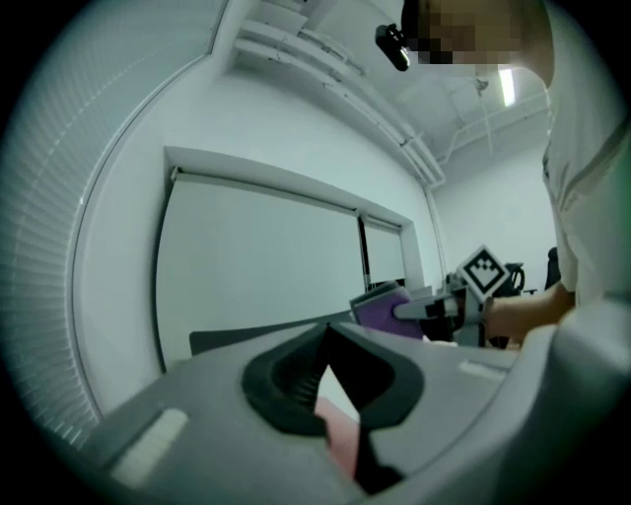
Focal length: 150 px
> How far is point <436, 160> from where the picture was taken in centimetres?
247 cm
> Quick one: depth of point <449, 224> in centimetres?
237 cm
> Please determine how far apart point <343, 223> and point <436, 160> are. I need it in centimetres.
314 cm
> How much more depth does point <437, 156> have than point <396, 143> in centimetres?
69 cm
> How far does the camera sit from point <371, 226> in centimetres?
156 cm
